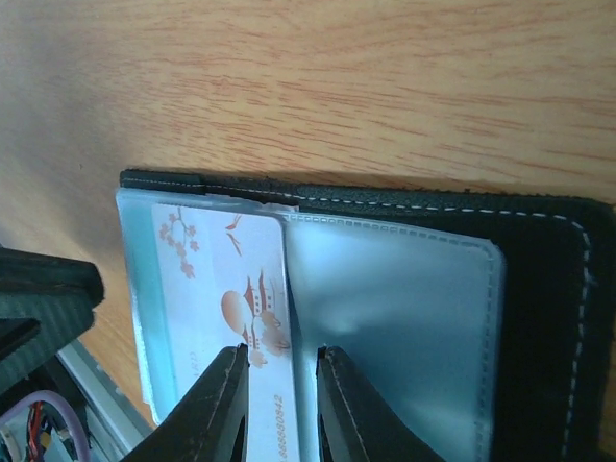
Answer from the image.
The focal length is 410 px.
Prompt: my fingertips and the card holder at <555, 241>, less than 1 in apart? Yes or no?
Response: no

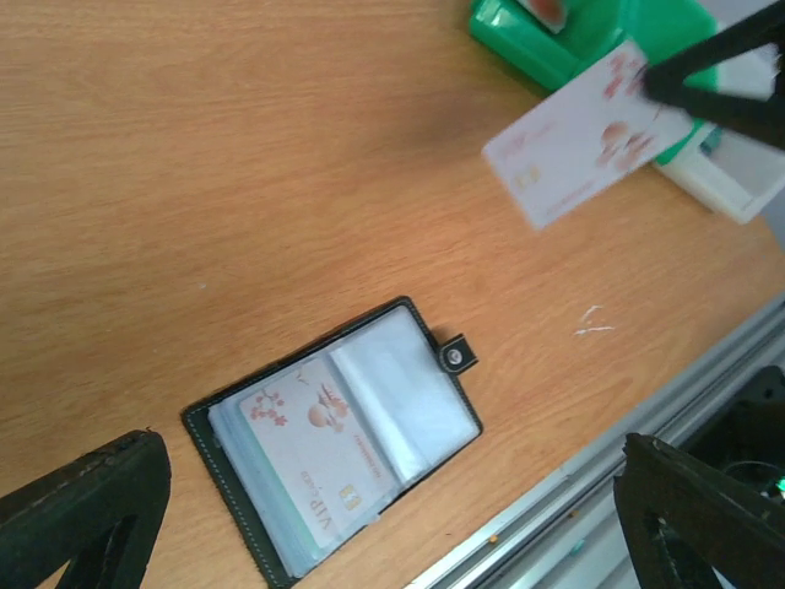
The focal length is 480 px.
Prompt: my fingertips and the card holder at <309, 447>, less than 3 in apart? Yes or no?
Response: no

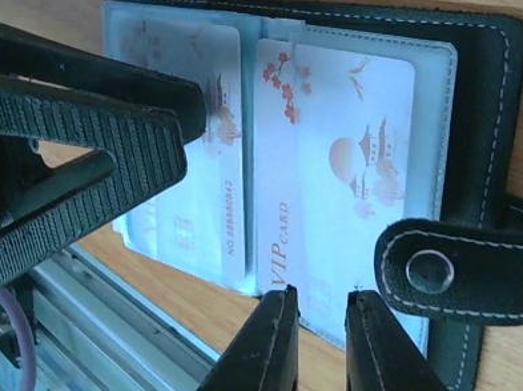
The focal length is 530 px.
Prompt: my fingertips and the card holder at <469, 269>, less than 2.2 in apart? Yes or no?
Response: yes

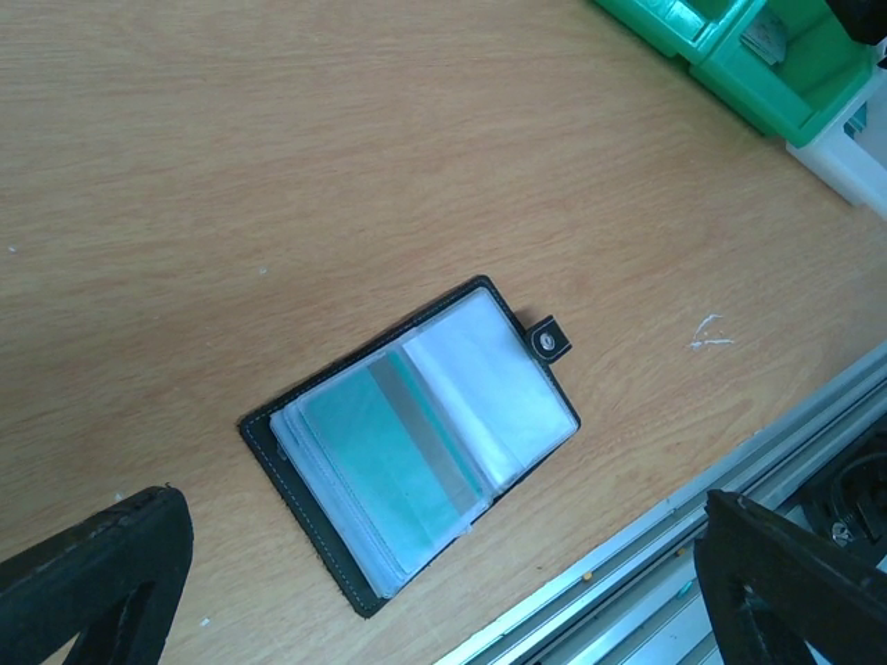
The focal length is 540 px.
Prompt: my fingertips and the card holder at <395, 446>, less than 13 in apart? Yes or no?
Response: yes

